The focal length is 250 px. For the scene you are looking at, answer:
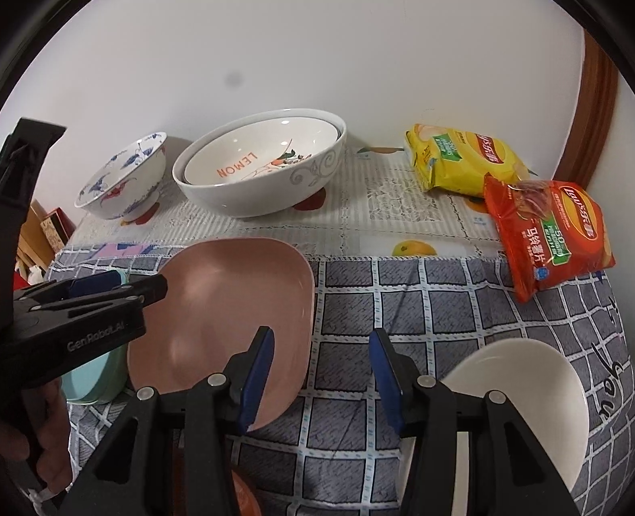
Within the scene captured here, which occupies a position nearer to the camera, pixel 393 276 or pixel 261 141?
pixel 393 276

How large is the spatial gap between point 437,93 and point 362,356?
0.350 metres

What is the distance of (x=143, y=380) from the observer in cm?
12.8

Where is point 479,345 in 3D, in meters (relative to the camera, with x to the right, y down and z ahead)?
(0.118, 0.062, 0.143)

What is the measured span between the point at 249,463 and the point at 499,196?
0.949 feet

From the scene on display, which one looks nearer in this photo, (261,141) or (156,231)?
(156,231)

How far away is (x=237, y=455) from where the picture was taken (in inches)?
4.54

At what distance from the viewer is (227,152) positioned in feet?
0.984

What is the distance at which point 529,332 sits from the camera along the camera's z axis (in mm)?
135

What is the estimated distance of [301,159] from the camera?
29.9 cm

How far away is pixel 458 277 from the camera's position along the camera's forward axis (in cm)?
17.6

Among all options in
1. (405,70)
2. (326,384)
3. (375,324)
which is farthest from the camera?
(405,70)

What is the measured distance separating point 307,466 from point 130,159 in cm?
49.5

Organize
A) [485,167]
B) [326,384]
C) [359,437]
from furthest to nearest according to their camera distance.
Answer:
[485,167] → [326,384] → [359,437]

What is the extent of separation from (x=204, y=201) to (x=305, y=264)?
4.67 inches

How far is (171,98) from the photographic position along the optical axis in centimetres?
28.0

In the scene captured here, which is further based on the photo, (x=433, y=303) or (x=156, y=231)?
(x=156, y=231)

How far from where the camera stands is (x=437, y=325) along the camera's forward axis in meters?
0.158

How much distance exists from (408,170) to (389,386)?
287 millimetres

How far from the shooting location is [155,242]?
9.80 inches

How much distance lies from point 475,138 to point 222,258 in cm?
32.0

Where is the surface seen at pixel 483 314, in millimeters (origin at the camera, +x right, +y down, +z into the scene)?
(128, 42, 155)

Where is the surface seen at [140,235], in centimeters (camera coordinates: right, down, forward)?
(-23.6, -3.4, 27.0)
